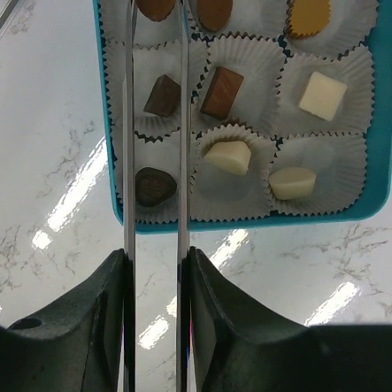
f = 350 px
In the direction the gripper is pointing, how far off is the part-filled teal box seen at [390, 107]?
4.4 inches.
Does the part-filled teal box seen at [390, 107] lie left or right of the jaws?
Right.
